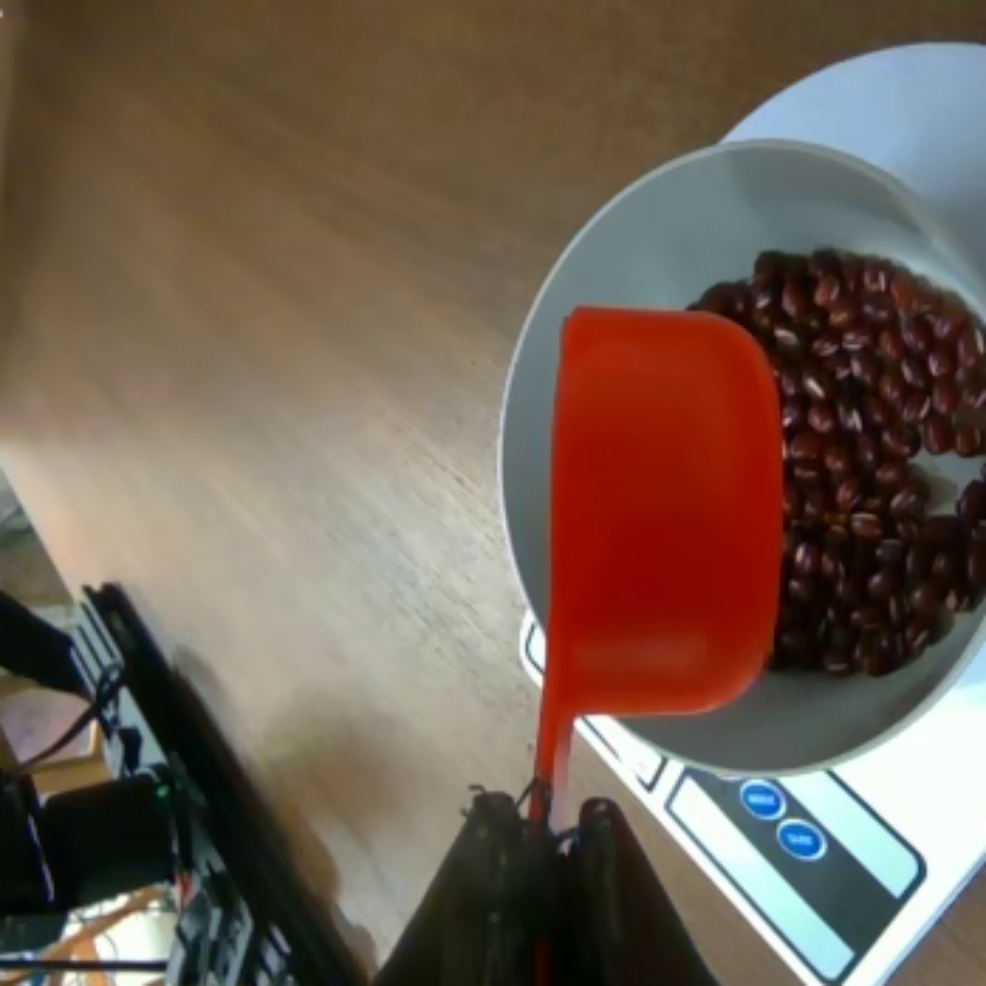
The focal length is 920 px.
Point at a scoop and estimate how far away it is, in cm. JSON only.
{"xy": [668, 439], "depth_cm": 10.1}
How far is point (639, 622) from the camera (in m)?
0.098
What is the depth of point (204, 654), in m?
0.543
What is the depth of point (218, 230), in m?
0.505
